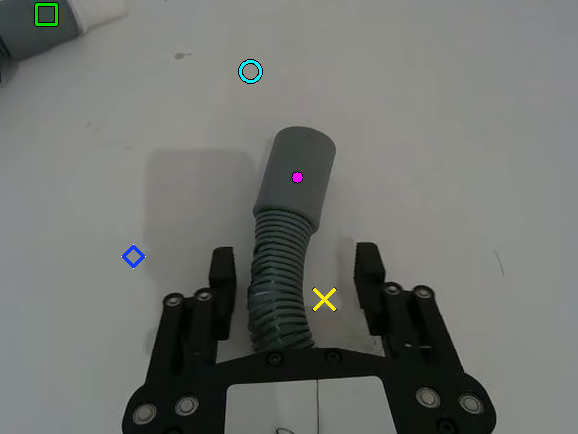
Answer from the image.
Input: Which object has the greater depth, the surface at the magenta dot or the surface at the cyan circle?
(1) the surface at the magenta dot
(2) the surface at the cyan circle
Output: 2
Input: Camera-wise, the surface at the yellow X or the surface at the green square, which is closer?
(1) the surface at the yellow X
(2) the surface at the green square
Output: 1
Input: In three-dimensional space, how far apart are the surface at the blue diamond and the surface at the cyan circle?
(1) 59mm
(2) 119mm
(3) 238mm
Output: 2
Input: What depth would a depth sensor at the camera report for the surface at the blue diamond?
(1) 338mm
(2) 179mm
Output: 2
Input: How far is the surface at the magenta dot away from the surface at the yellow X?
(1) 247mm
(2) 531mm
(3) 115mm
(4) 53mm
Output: 4
